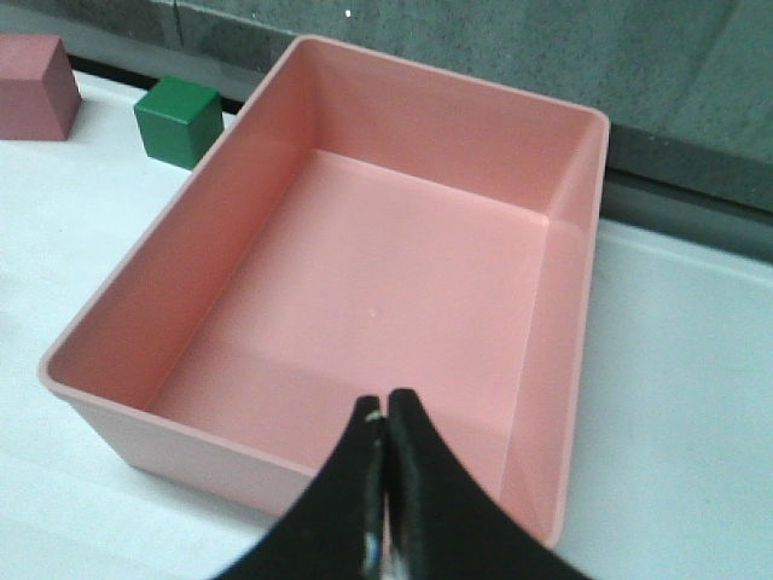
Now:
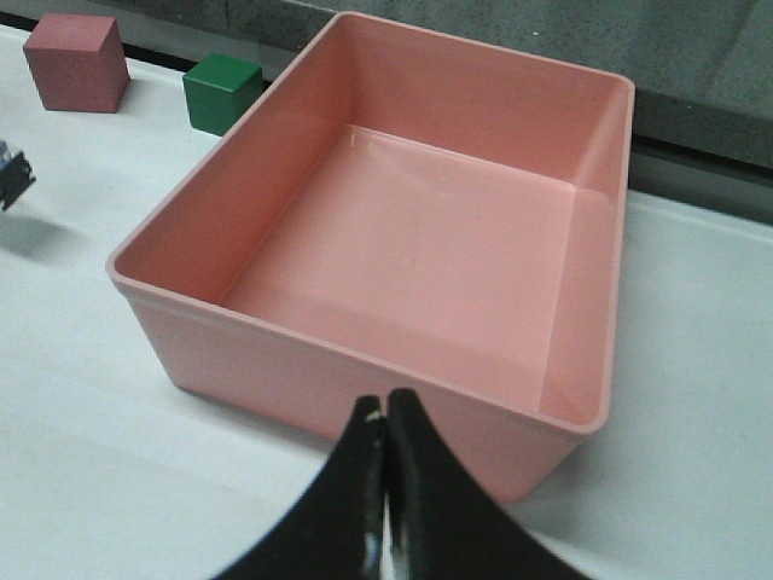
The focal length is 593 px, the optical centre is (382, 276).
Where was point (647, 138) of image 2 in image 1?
[621, 171]
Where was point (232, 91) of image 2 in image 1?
[187, 123]
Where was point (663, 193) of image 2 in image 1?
[638, 222]
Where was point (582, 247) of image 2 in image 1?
[551, 299]
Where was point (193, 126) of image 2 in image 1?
[149, 155]
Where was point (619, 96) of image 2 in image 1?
[593, 130]
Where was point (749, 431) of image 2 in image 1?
[714, 492]
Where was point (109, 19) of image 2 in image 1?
[53, 40]
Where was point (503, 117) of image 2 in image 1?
[473, 148]
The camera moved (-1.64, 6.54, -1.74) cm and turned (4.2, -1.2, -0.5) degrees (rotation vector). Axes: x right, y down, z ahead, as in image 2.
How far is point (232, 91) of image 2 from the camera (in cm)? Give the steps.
Match in image 1: (187, 123)
Lens distortion: small
With the camera's turn undone = (187, 123) rotated by (-4.2, 1.2, 0.5) degrees = (205, 168)
Disparity in y = 168 − 91 = 77 px
Pixels from centre = 168 − 276 = -108 px
Depth = (focal length × move down − pixels from centre × move ahead) / disparity = (593 × 6.54 − (-108) × (-1.74)) / 77 = (3878.22 − 187.92) / 77 = 3690.3 / 77 = 47.9 cm
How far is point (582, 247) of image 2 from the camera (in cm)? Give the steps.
Match in image 1: (551, 299)
Lens distortion: small
With the camera's turn undone = (551, 299) rotated by (-4.2, 1.2, 0.5) degrees = (565, 345)
Disparity in y = 345 − 247 = 98 px
Pixels from centre = 345 − 276 = 69 px
Depth = (focal length × move down − pixels from centre × move ahead) / disparity = (593 × 6.54 − 69 × (-1.74)) / 98 = (3878.22 − (-120.06)) / 98 = 3998.28 / 98 = 40.8 cm
